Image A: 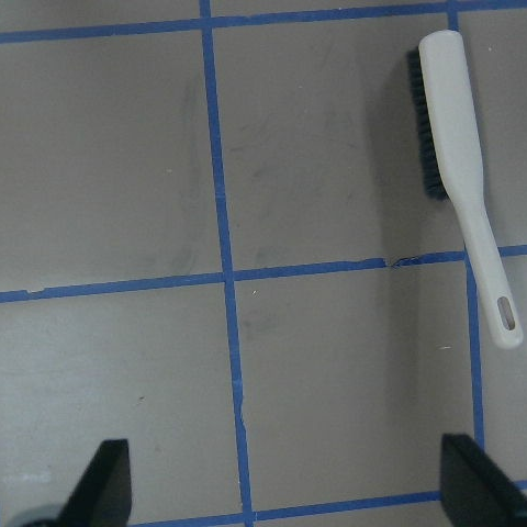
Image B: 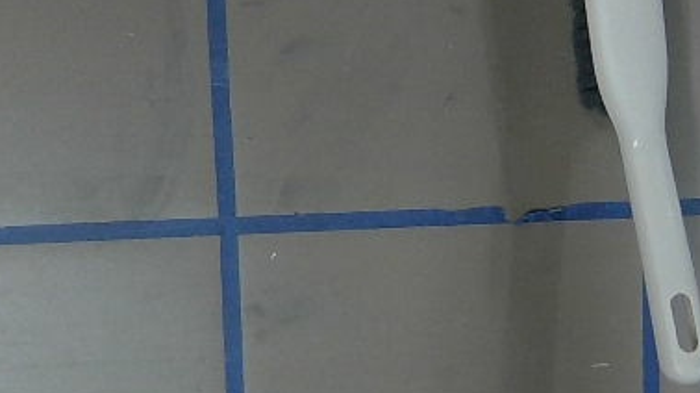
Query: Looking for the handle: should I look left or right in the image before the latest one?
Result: right
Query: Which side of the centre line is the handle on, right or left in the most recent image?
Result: right
